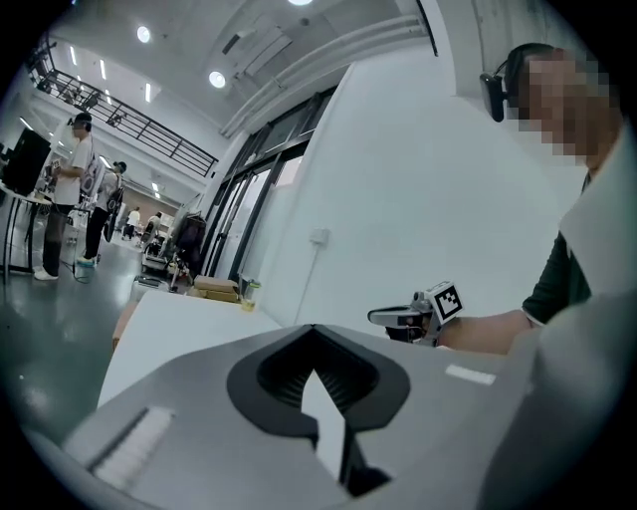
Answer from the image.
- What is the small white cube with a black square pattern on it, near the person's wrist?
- It looks like a marker cube with a printed black-and-white tracking pattern.
- Please give distance of the spot at (x=214, y=286) from pixel (x=297, y=308). A rough figure will do. Say it as you would aloud.
- Fifty-eight centimetres.
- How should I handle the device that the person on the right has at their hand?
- Gently, keeping its patterned faces clean and uncovered.
- Find the distance between pixel (x=297, y=308) and the camera. A rough figure will do. Say it as you would aloud.
- Seventy-four centimetres.
- Depth of the spot at (x=214, y=286) from the viewer? A rough figure will do. Say it as you would aloud.
- Eighty-five centimetres.
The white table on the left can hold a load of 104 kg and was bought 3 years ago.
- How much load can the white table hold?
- 104 kg
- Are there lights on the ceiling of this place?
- Yes, several are lit.
